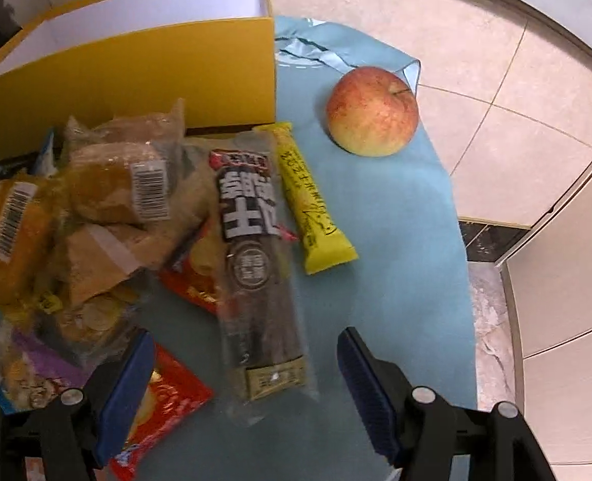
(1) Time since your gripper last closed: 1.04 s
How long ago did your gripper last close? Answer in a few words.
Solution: 1.04 s ago
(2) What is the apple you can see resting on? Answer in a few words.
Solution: A blue-grey surface
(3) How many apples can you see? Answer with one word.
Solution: One
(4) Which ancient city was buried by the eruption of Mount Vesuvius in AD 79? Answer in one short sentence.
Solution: Pompeii was buried by the eruption of Mount Vesuvius in AD 79.
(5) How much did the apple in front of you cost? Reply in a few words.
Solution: I can't tell from the photo
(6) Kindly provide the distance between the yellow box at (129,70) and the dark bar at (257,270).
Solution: Just about 18 cm.
